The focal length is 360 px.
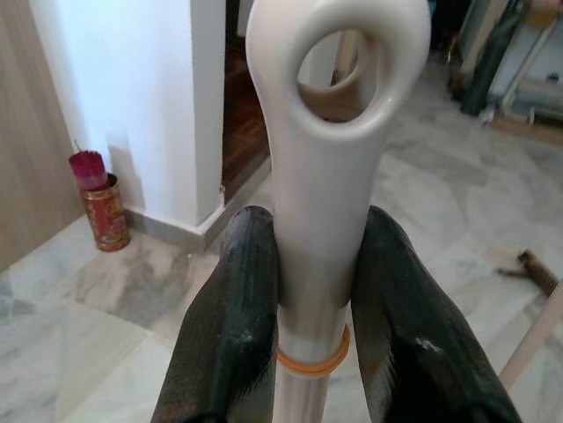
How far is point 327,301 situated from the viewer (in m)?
0.086

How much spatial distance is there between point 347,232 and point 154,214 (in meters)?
1.099

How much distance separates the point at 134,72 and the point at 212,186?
14.30 inches

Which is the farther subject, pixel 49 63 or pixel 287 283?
pixel 49 63

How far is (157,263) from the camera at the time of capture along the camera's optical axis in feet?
3.466

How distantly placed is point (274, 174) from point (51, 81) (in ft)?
3.653

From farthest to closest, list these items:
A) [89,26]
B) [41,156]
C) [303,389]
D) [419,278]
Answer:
1. [41,156]
2. [89,26]
3. [303,389]
4. [419,278]

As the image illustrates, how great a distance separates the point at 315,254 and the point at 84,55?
1012 mm

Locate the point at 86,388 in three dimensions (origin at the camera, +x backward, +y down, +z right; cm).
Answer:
(-78.9, 39.6, -43.7)

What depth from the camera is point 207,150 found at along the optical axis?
95.9cm

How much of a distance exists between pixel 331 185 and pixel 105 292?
1045 mm

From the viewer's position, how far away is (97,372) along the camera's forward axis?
0.813 metres

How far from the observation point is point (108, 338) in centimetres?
86.8

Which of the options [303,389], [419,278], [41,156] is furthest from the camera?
[41,156]

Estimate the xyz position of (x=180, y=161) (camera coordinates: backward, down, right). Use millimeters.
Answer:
(-944, -128, -272)

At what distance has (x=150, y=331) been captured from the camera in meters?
0.893

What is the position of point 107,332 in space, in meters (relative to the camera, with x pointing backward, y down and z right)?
(-0.879, 0.304, -0.435)

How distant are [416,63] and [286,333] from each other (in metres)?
0.072

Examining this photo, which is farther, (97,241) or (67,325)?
(97,241)

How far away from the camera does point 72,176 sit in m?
1.102

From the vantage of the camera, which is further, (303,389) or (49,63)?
(49,63)

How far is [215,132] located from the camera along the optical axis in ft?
3.184

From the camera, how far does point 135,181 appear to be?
1.043m
